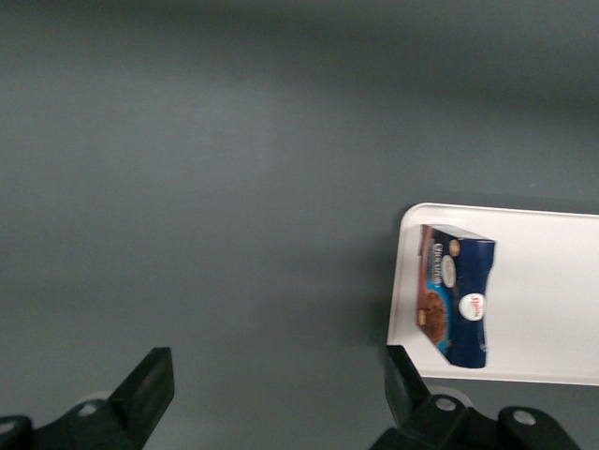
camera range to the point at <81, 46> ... 454 mm
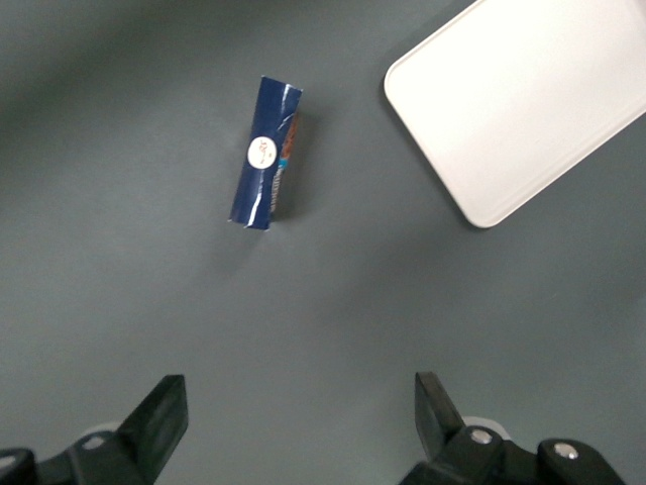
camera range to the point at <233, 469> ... 565 mm
